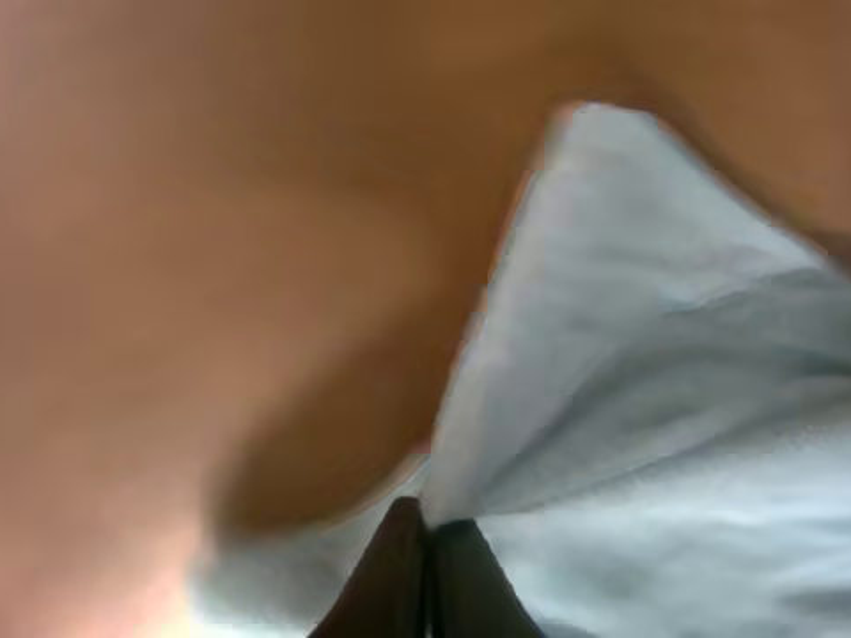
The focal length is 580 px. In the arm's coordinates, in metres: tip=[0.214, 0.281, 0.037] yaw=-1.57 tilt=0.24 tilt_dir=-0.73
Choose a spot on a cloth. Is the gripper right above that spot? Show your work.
Cloth: at (717, 451)
Spot straight below the gripper: (395, 415)
Offset right in the picture ≈ 0.086 m
Offset up in the picture ≈ -0.015 m
Picture right, in the arm's axes = (cos(yaw), sin(yaw)) = (cos(-1.57), sin(-1.57)) = (0.001, -1.000)
Picture up, in the arm's axes = (-sin(yaw), cos(yaw)) = (1.000, 0.001)
Move = offset right × picture right + offset up × picture up = 0.086 × (0.001, -1.000) + (-0.015) × (1.000, 0.001) = (-0.015, -0.086) m
New position = tip + move = (0.214, 0.281) + (-0.015, -0.086) = (0.199, 0.195) m
Length of the move = √((-0.015)² + (-0.086)²) = 0.087 m
Lined up (within 0.02 m)? 0.087 ≥ 0.02, so no
